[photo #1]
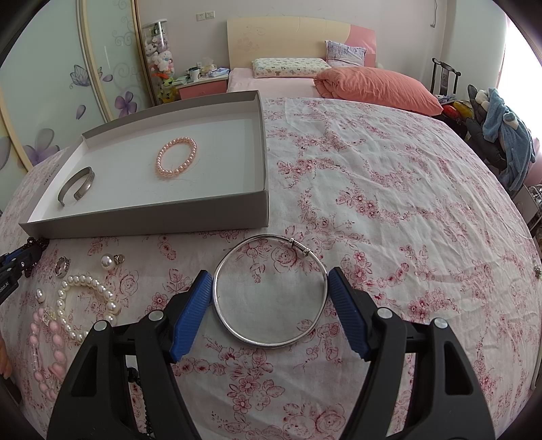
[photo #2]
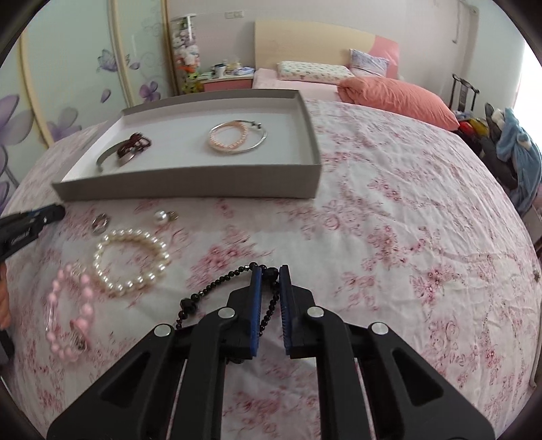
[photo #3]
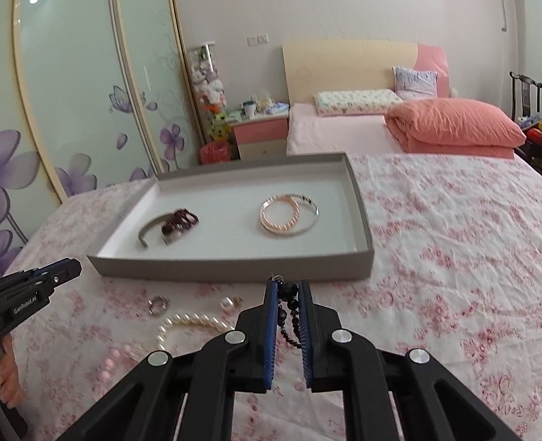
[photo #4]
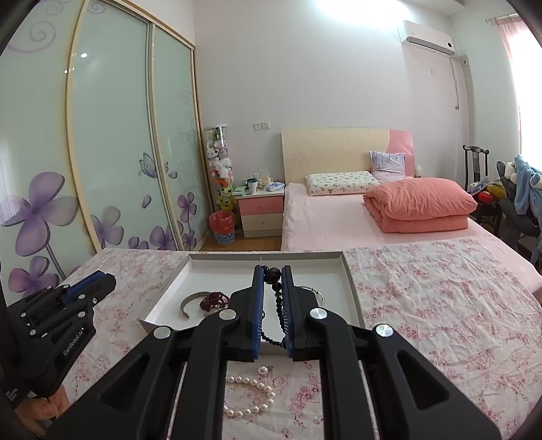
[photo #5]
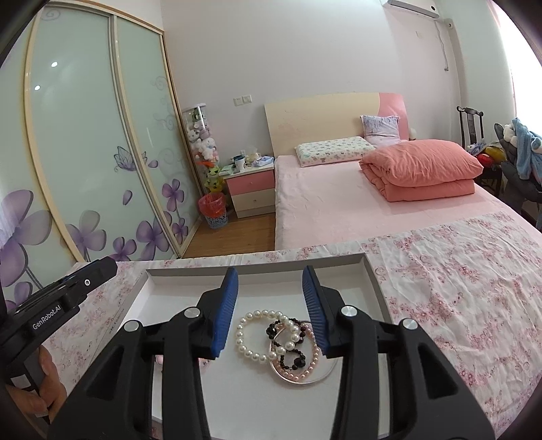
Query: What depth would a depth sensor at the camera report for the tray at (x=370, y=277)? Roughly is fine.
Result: 21 cm
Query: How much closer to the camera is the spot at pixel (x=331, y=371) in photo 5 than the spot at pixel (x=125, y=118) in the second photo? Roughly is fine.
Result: 14 cm
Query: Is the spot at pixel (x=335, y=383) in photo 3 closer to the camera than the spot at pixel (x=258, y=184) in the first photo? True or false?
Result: true
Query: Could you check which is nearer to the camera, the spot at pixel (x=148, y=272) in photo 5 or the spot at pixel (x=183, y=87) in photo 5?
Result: the spot at pixel (x=148, y=272) in photo 5
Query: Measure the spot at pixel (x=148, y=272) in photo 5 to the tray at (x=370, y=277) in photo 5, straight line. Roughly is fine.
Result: 32 cm
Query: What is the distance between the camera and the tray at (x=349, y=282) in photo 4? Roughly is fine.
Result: 33 cm
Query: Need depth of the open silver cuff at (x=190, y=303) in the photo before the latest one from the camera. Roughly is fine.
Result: 34 cm
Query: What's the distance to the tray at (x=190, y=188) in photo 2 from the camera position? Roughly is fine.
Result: 16 cm
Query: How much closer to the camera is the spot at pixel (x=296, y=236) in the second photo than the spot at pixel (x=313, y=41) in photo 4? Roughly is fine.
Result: 154 cm
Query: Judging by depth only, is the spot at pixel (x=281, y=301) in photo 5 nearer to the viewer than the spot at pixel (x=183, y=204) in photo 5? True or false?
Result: true
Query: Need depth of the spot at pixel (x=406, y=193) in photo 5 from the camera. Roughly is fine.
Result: 89 cm
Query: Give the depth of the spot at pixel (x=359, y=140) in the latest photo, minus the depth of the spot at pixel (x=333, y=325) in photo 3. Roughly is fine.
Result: 162 cm
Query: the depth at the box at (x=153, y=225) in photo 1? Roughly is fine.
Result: 13 cm
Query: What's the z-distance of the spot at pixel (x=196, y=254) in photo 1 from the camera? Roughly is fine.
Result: 13 cm
